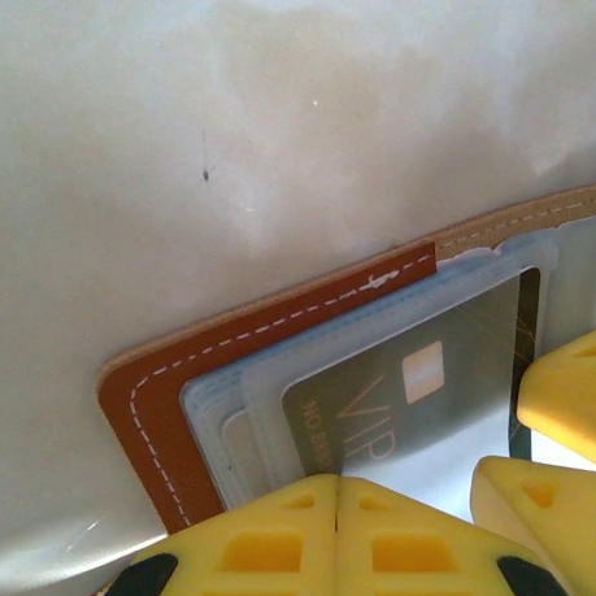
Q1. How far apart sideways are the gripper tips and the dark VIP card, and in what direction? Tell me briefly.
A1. About 1.2 cm right, I think.

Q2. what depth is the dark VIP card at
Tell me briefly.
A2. About 9.2 cm.

